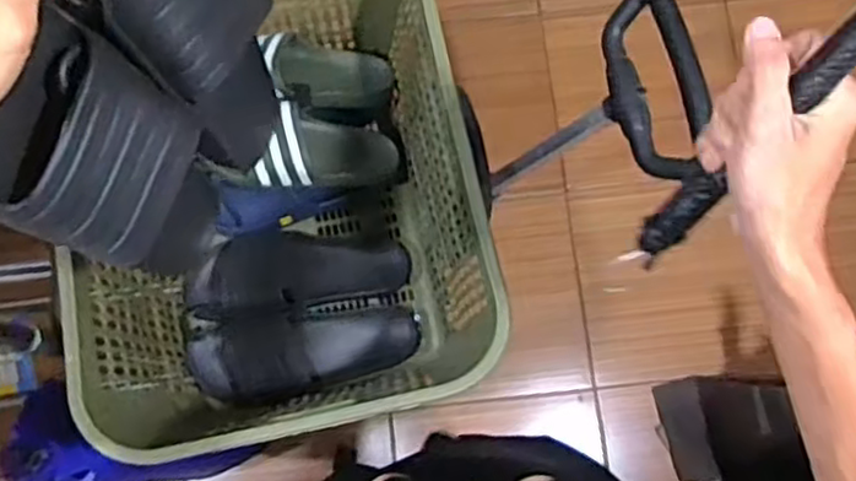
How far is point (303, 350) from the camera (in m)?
0.964
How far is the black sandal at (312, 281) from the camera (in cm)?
104.9
